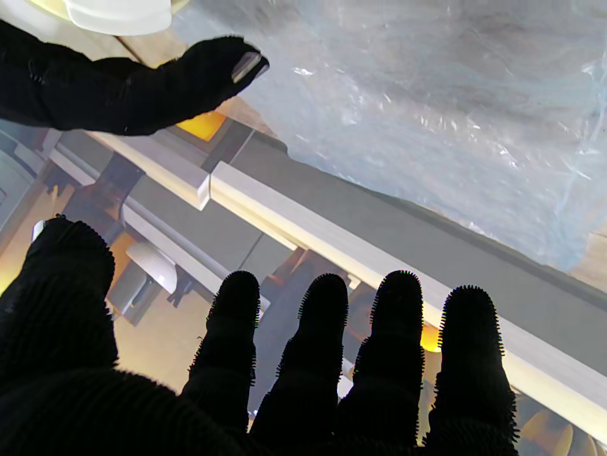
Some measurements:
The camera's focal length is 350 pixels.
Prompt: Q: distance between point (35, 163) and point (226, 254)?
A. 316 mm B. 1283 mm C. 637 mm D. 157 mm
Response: C. 637 mm

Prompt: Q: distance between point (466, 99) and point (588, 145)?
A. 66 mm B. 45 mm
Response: A. 66 mm

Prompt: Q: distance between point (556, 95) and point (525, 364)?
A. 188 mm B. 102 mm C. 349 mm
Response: C. 349 mm

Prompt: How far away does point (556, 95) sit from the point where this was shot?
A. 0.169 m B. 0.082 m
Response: A. 0.169 m

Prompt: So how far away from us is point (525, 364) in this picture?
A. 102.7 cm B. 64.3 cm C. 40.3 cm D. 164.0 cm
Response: C. 40.3 cm

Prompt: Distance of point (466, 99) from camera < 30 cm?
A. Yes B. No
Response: A. Yes

